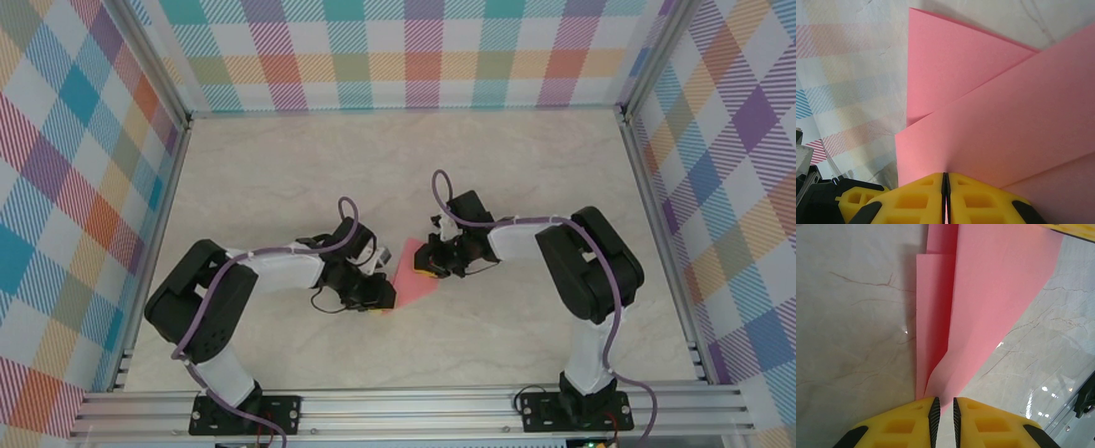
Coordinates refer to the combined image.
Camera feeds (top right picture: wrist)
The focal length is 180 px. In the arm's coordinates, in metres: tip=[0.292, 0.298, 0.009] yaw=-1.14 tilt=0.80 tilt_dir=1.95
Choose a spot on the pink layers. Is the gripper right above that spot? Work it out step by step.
Pink layers: at (1006, 112)
Spot straight below the gripper: (950, 178)
Offset right in the picture ≈ 0.026 m
Offset up in the picture ≈ 0.045 m
Picture right, in the arm's axes = (cos(yaw), sin(yaw)) = (cos(-1.14), sin(-1.14)) = (0.418, -0.909)
Picture up, in the arm's axes = (-sin(yaw), cos(yaw)) = (0.909, 0.418)
Move = offset right × picture right + offset up × picture up = 0.026 × (0.418, -0.909) + 0.045 × (0.909, 0.418) = (0.052, -0.005) m
Goal = tip + move = (0.292, 0.298) + (0.052, -0.005) = (0.344, 0.293) m
Distance to move = √(0.052² + (-0.005)²) = 0.052 m
Lined up (within 0.02 m)? 0.052 ≥ 0.02, so no
